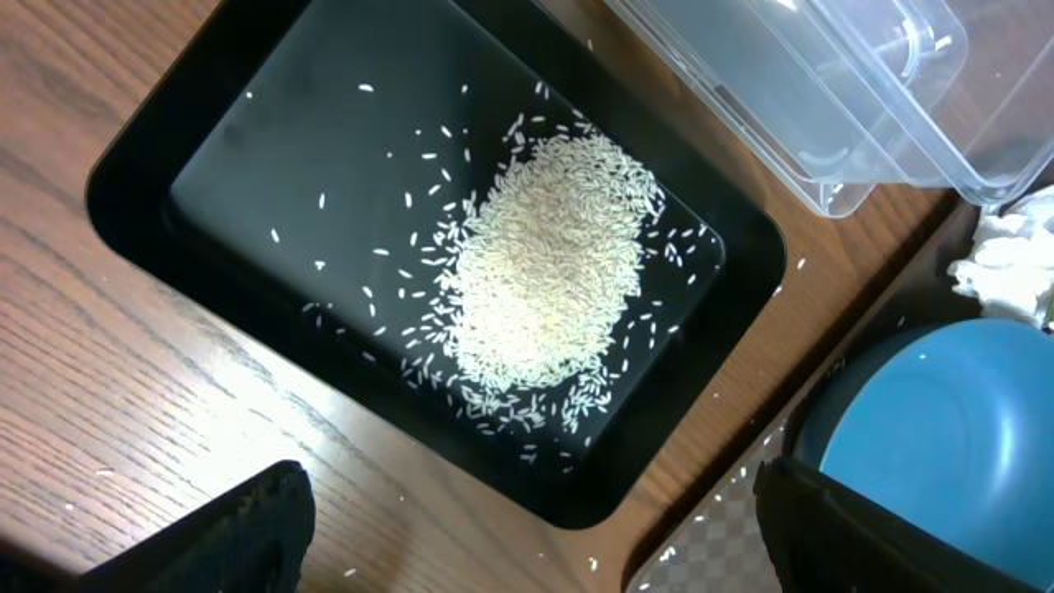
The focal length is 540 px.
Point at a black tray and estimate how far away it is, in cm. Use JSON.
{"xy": [218, 167], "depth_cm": 24.4}
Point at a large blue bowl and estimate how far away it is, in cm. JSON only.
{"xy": [939, 450], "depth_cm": 34.9}
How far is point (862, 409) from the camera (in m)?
0.331
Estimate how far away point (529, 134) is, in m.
0.272
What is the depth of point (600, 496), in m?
0.281
